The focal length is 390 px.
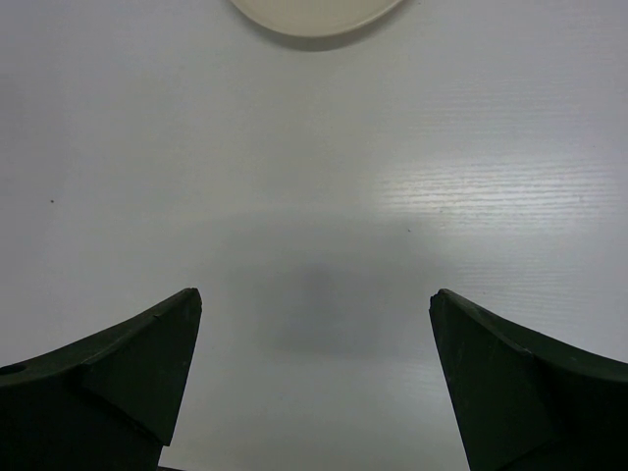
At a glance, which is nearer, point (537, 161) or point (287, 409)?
point (537, 161)

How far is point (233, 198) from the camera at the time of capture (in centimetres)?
34.5

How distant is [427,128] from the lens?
1.004 feet

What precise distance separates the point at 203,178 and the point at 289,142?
0.285ft

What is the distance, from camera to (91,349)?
0.286 ft

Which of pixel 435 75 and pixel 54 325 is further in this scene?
pixel 54 325

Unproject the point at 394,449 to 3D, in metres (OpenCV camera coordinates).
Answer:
(0.063, 0.178, 0.325)

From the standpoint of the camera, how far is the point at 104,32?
1.193 feet

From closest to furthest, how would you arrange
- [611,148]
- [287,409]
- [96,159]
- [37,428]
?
1. [37,428]
2. [611,148]
3. [287,409]
4. [96,159]

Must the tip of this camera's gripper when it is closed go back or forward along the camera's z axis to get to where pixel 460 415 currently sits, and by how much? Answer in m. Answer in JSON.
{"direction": "back", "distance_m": 0.030}

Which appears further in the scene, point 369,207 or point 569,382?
point 369,207

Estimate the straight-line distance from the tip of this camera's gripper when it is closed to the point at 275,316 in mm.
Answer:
202

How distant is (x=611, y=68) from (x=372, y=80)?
0.565ft

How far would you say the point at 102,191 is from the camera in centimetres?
37.5

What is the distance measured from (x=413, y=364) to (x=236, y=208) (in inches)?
7.95

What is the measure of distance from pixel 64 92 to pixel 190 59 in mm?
141

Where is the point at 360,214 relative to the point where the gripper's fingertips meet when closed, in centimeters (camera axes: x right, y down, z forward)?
(3.5, -4.3, 17.2)

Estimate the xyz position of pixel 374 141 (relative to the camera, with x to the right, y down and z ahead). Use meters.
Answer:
(0.043, -0.081, 0.316)

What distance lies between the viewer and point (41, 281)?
397 mm

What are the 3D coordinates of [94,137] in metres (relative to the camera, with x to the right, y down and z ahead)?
(-0.221, -0.100, 0.374)

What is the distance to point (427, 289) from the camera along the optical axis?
31.2 cm

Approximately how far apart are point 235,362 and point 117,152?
23.0cm

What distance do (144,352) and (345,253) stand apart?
235mm

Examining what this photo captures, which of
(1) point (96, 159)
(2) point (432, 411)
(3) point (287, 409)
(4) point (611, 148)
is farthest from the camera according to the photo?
(1) point (96, 159)

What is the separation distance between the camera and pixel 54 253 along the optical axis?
39.2cm

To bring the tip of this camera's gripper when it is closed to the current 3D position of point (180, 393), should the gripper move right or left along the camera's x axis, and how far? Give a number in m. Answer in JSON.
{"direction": "left", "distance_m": 0.044}

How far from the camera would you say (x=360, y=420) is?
1.083 ft
